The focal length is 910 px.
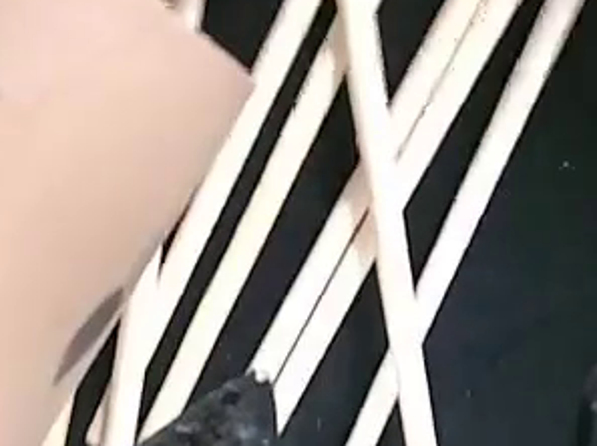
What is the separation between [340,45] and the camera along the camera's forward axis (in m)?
0.171

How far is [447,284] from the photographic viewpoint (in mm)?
179

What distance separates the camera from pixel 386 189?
0.165 metres

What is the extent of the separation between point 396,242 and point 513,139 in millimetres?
31

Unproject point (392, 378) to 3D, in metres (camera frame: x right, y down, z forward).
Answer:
(0.019, 0.031, 0.180)

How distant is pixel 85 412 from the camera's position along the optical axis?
0.178 meters

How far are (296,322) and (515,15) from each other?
72mm

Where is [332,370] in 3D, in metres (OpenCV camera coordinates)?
(0.007, 0.029, 0.180)

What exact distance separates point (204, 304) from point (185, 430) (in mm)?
58

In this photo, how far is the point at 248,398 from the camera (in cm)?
12.6

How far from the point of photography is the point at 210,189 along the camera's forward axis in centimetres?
17.2

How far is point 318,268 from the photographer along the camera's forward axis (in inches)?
6.81

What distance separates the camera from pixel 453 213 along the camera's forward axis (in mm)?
176

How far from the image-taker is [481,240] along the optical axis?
18.0 cm

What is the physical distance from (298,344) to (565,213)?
6.0 centimetres

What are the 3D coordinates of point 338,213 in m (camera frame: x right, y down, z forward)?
(0.008, -0.002, 0.174)

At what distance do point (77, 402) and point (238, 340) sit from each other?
3.3 centimetres

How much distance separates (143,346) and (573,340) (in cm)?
8.7
